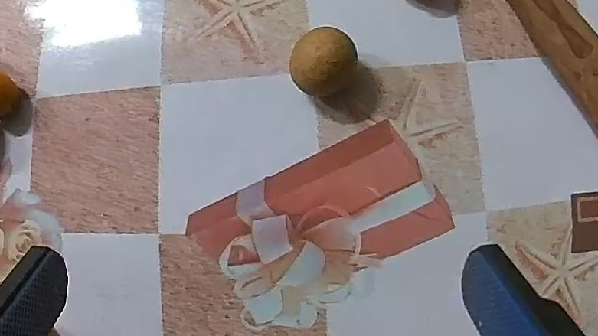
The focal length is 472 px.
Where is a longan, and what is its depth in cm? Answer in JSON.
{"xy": [322, 60], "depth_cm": 17.3}
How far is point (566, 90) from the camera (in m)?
0.178
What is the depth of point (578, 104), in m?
0.175
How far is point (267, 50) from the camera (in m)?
0.201
